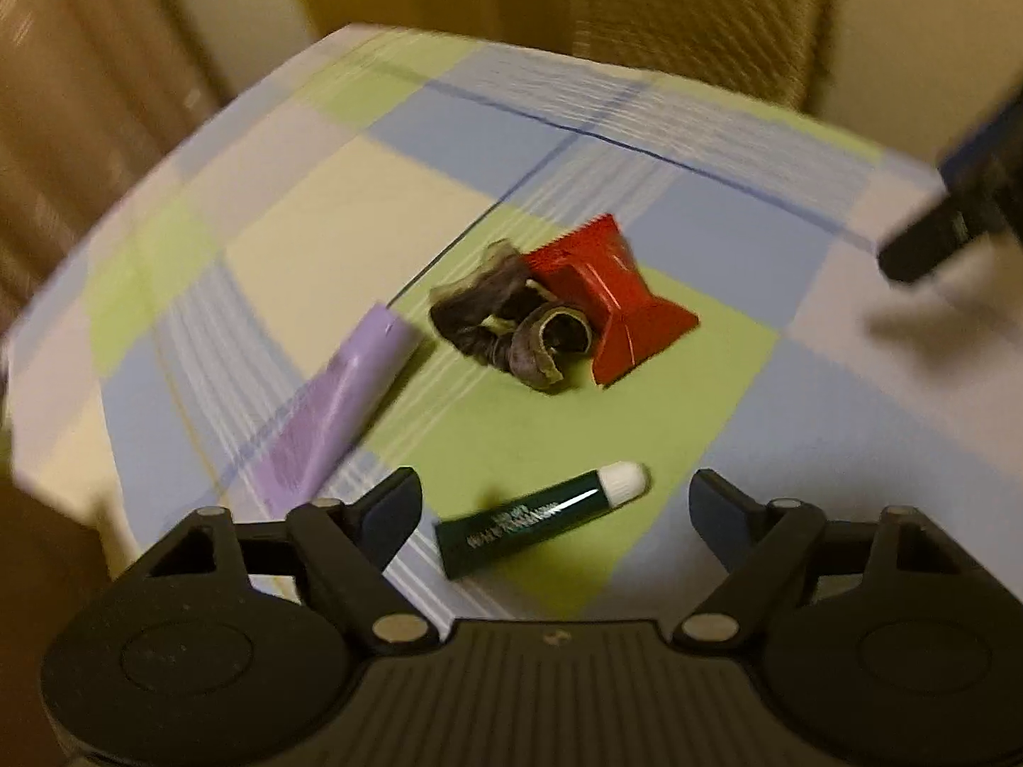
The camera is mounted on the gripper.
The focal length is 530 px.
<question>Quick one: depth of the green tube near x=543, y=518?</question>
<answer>17.9 centimeters</answer>
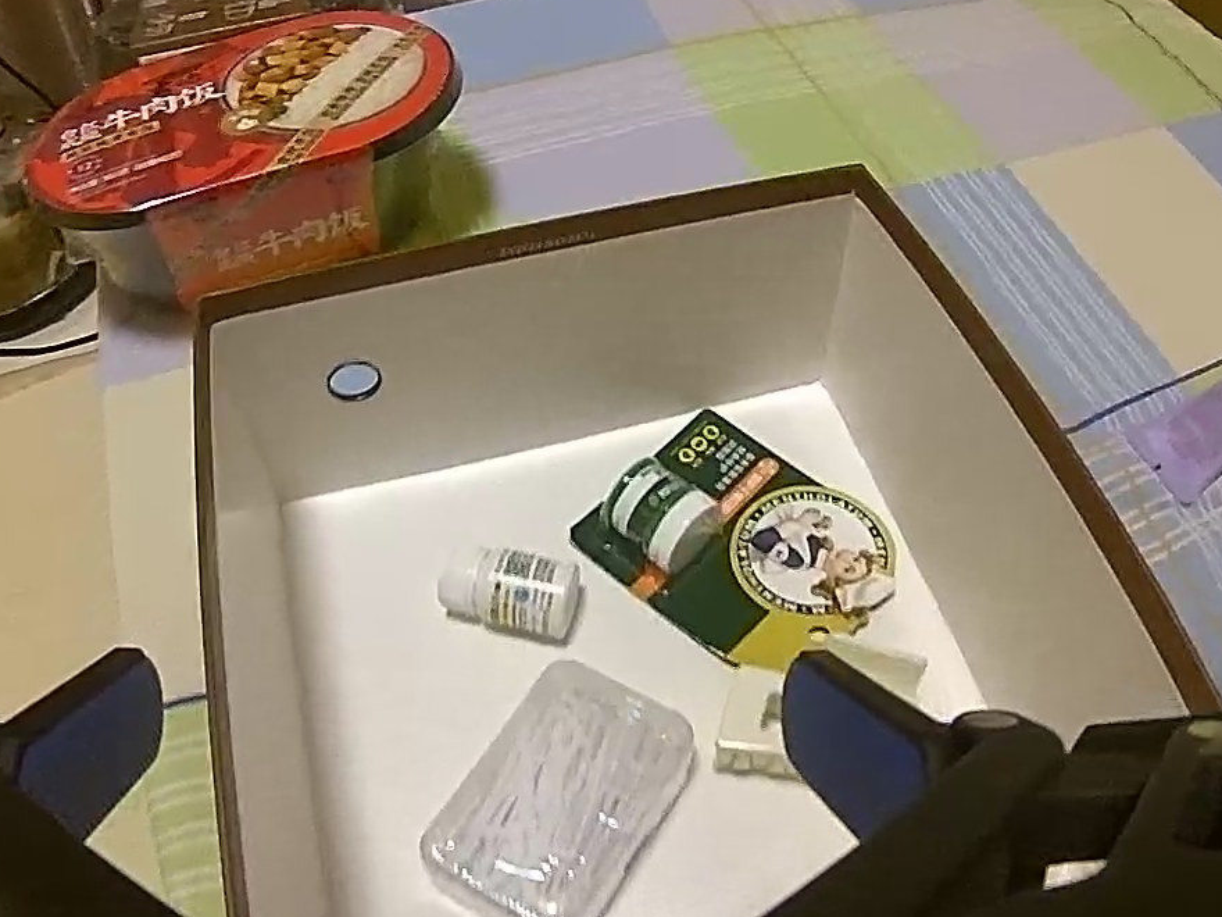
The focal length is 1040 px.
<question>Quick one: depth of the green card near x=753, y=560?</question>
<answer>37.9 centimeters</answer>
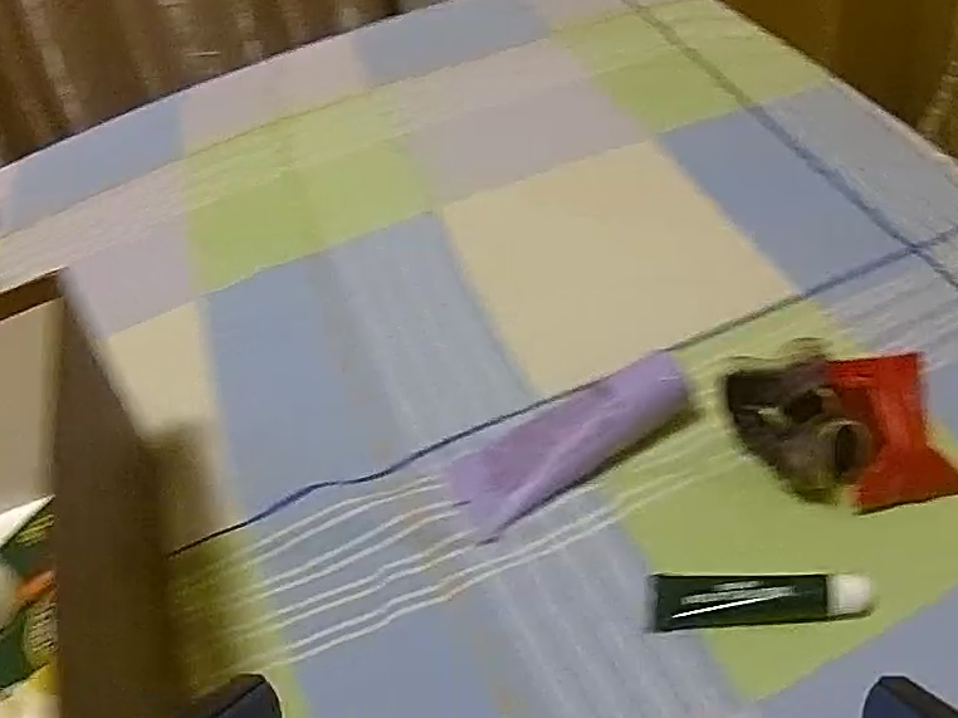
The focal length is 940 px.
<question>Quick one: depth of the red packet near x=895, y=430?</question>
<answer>35.9 centimeters</answer>
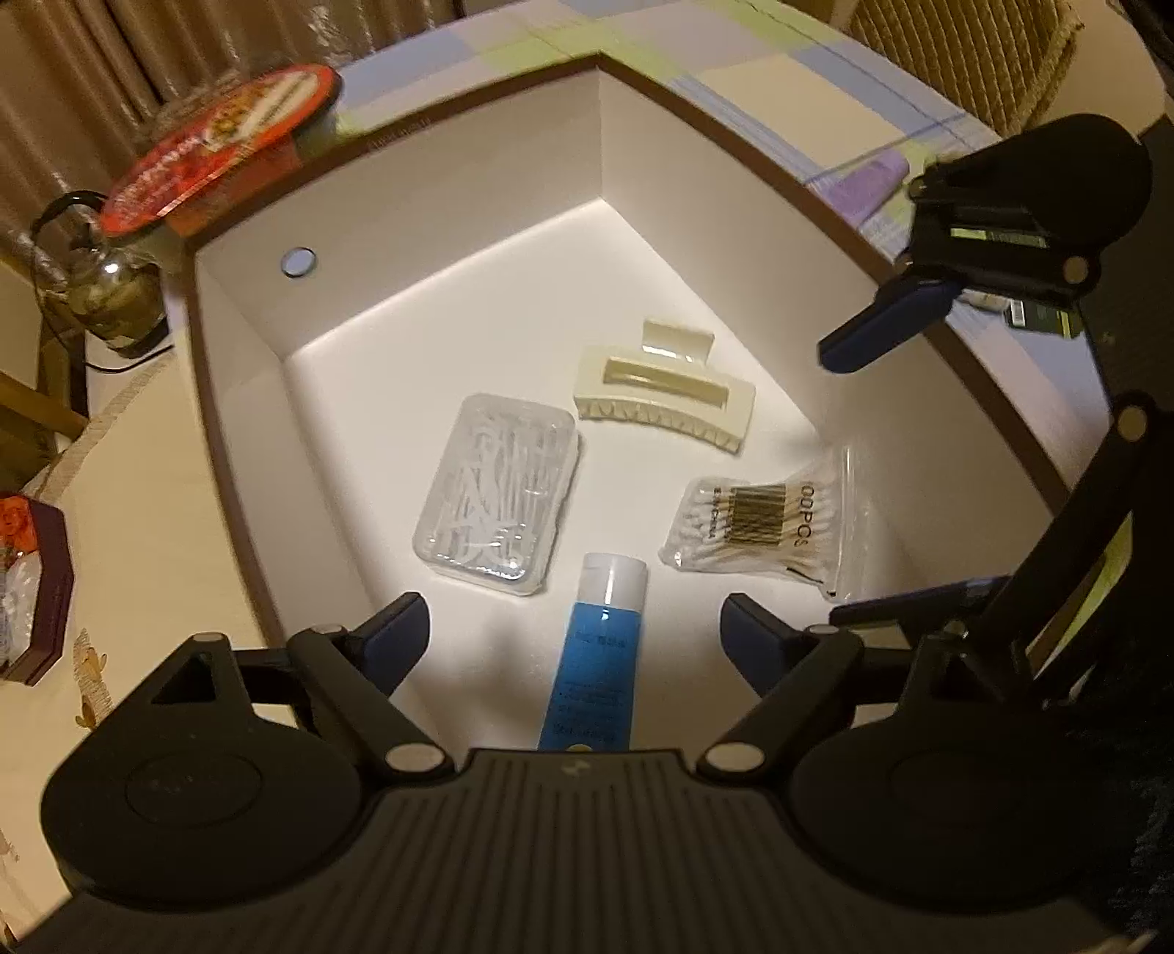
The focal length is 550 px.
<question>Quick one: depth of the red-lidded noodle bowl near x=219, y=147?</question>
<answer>26.4 centimeters</answer>
